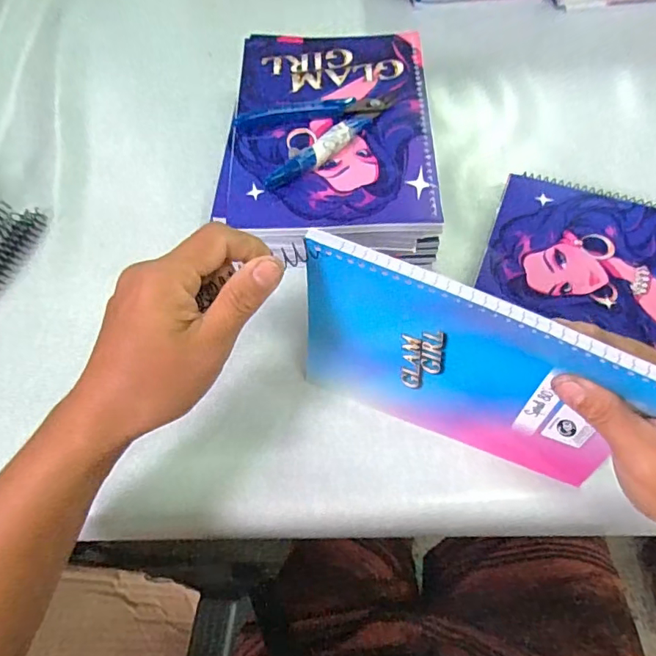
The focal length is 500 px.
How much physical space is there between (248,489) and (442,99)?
0.412 metres

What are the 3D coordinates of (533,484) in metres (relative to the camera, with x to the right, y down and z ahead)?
(0.137, 0.105, 0.334)

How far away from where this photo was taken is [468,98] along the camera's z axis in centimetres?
50.5

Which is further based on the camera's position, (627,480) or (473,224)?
(473,224)

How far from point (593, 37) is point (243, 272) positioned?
53.5cm

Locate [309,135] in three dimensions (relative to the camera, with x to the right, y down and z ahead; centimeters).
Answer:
(-1.4, -14.3, 37.2)

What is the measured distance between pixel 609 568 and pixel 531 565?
0.234 ft

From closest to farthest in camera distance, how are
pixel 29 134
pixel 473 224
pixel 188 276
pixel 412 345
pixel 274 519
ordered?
pixel 188 276, pixel 412 345, pixel 274 519, pixel 473 224, pixel 29 134

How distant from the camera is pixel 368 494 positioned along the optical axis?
0.336 meters

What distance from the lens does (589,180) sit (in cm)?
46.4

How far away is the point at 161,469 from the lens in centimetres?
34.8

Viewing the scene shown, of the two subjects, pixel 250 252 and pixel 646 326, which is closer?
pixel 250 252

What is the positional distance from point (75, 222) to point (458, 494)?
39.4 cm

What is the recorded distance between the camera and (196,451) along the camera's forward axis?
35.4cm

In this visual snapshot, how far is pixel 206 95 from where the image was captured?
0.519 m

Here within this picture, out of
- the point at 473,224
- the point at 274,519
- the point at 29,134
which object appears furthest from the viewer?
the point at 29,134

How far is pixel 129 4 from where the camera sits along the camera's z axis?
609mm

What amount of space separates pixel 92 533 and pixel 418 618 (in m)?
0.257

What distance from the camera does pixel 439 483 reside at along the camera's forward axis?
0.336 metres

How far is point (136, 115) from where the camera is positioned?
1.678 feet

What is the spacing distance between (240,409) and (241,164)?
17.7cm

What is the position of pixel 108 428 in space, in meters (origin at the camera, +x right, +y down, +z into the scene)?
(-0.102, 0.047, 0.232)

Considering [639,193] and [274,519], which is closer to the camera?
[274,519]
